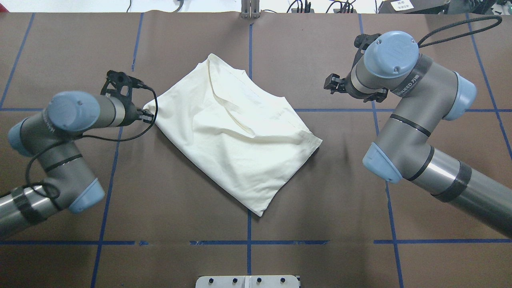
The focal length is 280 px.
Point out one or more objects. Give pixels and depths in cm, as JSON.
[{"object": "aluminium frame post", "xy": [250, 9], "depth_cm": 99.0}]
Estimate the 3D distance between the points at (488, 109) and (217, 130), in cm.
87.5
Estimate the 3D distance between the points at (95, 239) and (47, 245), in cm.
12.4
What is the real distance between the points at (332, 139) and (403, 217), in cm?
29.4
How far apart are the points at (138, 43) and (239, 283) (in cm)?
84.2
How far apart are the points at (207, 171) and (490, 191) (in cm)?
63.6
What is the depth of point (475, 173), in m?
0.476
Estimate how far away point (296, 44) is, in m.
0.990
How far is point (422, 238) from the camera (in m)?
0.766
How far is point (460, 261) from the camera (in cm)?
74.5
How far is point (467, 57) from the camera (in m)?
0.979
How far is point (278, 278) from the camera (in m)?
0.709
